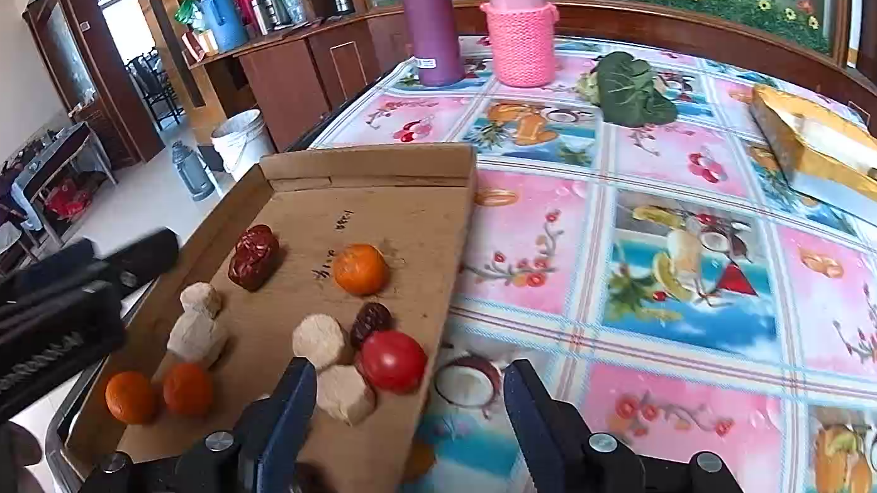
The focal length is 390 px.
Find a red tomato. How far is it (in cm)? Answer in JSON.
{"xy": [392, 360], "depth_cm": 17.4}
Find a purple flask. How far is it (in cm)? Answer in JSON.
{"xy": [427, 7], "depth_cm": 39.1}
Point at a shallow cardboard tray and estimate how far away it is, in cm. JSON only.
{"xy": [364, 158], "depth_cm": 30.1}
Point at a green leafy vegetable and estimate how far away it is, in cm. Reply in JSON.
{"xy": [631, 88], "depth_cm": 31.1}
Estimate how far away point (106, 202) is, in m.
2.580
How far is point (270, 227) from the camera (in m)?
0.311
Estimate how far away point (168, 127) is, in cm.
347.6
